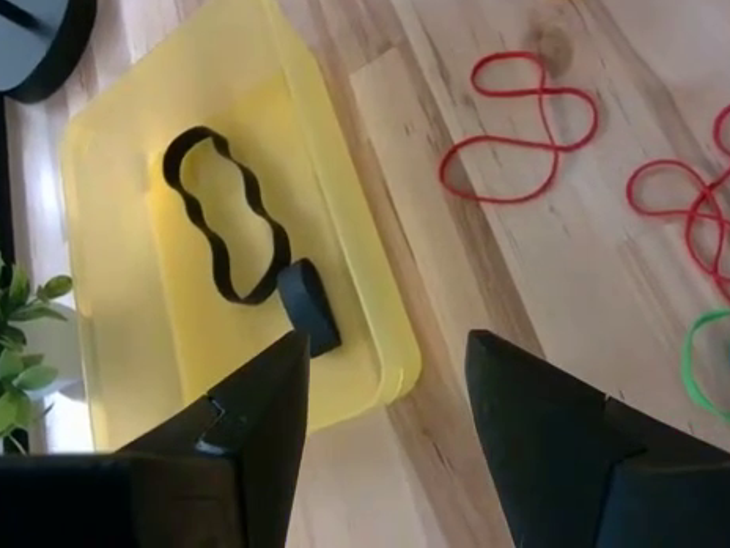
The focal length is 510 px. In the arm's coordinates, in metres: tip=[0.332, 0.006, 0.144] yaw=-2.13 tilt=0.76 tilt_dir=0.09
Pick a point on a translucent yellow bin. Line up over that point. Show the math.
Translucent yellow bin: at (230, 77)
Going straight down, the gripper lands at: (538, 377)
Error right in the picture ~ -0.180 m
Error up in the picture ~ 0.202 m
Picture right, in the arm's axes = (cos(yaw), sin(yaw)) = (cos(-2.13), sin(-2.13)) = (-0.531, -0.848)
Picture up, in the arm's axes = (-sin(yaw), cos(yaw)) = (0.848, -0.531)
Move = error right * picture right + error up * picture up = -0.180 * (-0.531, -0.848) + 0.202 * (0.848, -0.531) = (0.267, 0.045) m
New position = tip + move = (0.332, 0.006) + (0.267, 0.045) = (0.599, 0.051) m
Length of the move = sqrt(0.267**2 + 0.045**2) = 0.271 m
Lined up already (within 0.02 m)? 0.271 >= 0.02, so no
